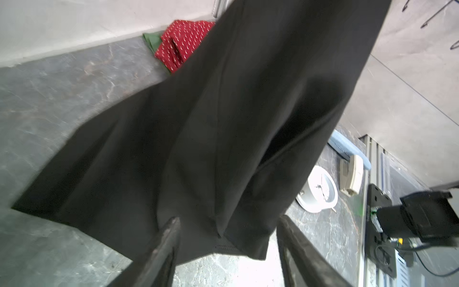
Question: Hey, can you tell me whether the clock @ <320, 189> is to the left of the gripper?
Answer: No.

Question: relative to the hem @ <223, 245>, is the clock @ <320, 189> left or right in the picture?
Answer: Right.

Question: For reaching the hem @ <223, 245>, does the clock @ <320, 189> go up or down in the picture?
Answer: Down.

